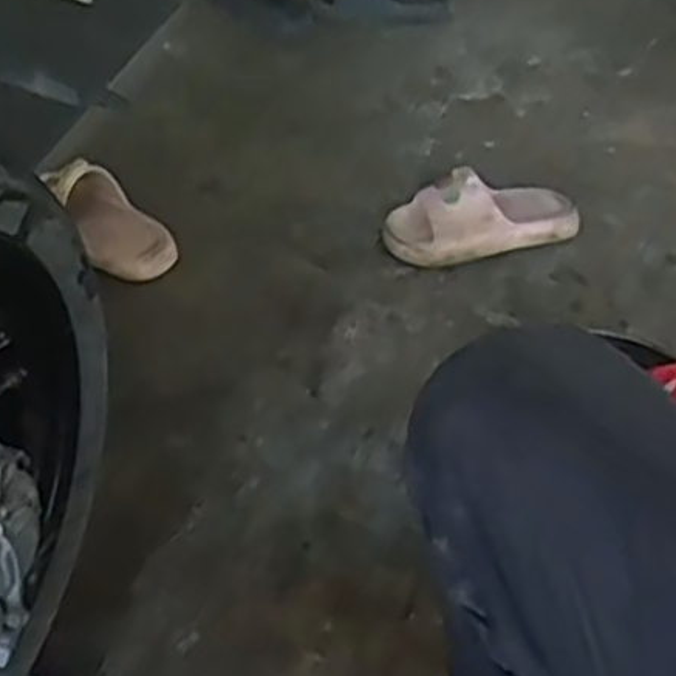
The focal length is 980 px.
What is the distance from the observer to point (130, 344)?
106.7cm

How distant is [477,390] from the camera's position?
0.453 m

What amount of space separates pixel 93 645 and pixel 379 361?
0.449 m

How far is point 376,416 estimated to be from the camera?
1.021m

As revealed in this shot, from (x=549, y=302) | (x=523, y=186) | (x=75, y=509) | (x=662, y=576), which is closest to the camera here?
(x=662, y=576)

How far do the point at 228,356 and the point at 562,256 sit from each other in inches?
17.05

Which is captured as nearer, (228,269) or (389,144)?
(228,269)

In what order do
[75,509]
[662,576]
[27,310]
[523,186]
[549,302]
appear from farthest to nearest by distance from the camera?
[523,186]
[549,302]
[75,509]
[27,310]
[662,576]

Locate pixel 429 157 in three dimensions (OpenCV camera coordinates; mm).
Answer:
(131, -260, 1406)

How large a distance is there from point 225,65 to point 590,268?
67.1cm

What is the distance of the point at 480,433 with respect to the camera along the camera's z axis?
17.72 inches

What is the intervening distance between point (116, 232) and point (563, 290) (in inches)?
21.86

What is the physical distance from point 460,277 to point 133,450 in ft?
1.406

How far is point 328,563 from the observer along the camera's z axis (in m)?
0.918

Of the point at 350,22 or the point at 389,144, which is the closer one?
the point at 389,144

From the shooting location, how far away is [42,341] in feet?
2.420

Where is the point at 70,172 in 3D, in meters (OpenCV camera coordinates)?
(-0.338, -0.209, 1.218)

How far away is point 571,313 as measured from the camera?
1151 mm

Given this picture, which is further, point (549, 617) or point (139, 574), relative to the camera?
point (139, 574)

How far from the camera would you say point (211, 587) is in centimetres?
88.9

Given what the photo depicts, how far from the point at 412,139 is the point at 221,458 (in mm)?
654

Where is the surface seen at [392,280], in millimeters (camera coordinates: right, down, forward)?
(65, -69, 1186)

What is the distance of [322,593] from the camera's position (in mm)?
892
